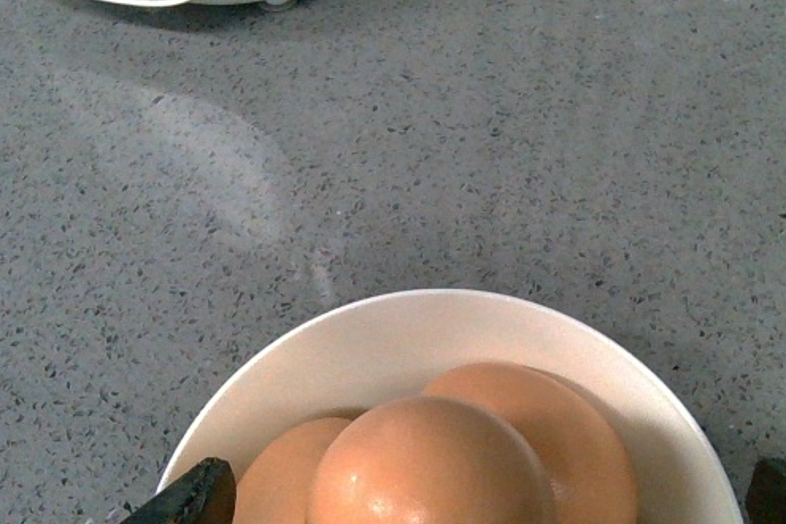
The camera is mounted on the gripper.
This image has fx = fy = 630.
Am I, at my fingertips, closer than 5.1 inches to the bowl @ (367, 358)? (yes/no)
yes

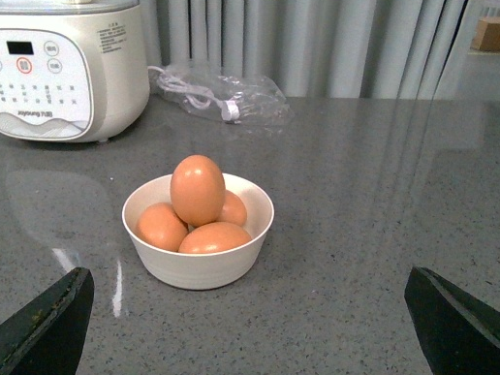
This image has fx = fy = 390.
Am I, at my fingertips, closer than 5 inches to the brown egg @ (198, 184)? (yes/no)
no

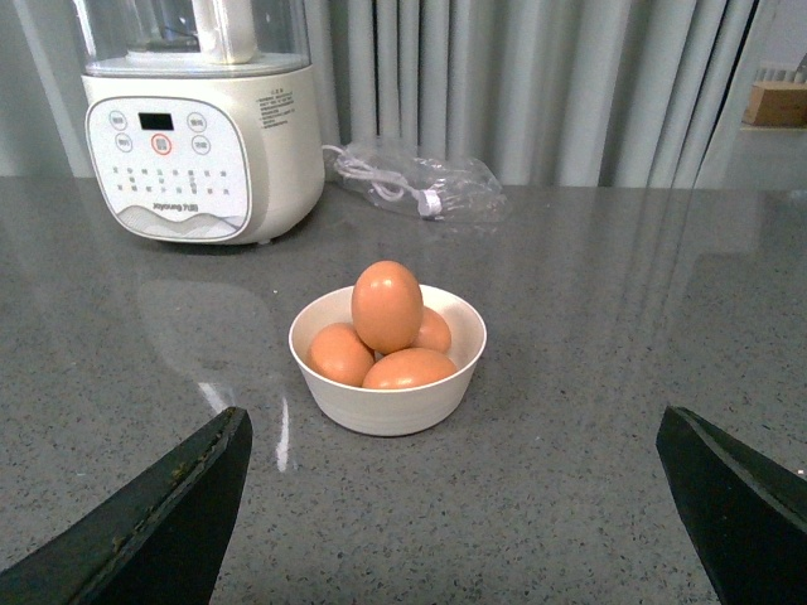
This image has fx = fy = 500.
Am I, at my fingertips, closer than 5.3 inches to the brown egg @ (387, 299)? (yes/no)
no

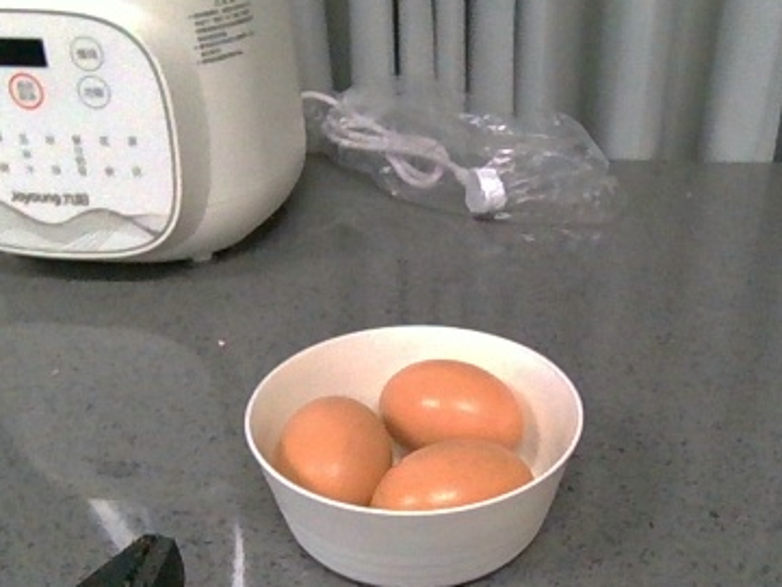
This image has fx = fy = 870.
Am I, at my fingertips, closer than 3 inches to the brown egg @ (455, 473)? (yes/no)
no

